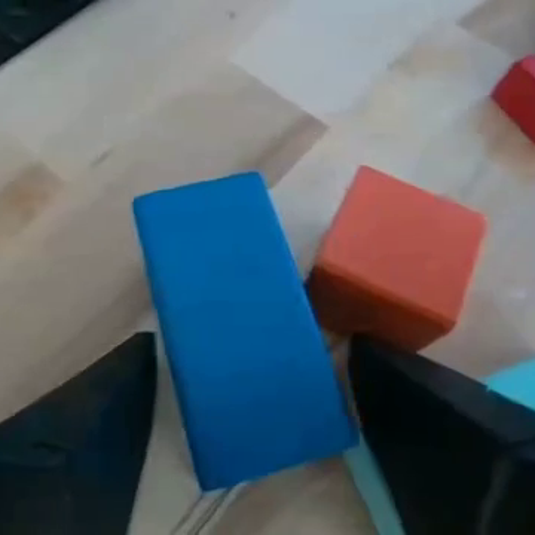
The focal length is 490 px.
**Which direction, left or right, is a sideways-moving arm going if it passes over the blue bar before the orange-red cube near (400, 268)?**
right

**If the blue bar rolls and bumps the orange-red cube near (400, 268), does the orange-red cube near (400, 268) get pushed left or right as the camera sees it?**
right

